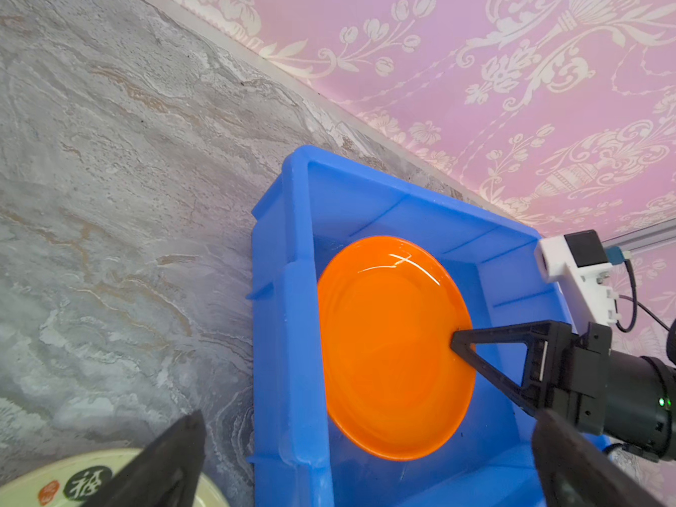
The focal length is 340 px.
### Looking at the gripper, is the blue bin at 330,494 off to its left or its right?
Left for the blue bin at 330,494.

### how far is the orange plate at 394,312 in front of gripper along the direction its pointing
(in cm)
Estimated 16cm.

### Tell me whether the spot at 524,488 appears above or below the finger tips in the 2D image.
The spot at 524,488 appears below the finger tips in the 2D image.

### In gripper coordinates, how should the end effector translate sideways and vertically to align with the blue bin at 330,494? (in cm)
Aligning the claw with the blue bin at 330,494 in the gripper's frame takes 2cm left and 8cm down.

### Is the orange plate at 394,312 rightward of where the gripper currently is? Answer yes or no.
Yes.

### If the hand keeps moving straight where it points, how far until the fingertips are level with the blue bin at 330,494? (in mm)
I'd say 26mm.

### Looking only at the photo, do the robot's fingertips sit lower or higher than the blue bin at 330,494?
In the photo, the robot's fingertips appear higher than the blue bin at 330,494.

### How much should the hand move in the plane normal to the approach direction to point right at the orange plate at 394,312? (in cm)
It's 2cm right and 9cm down in the gripper's frame.

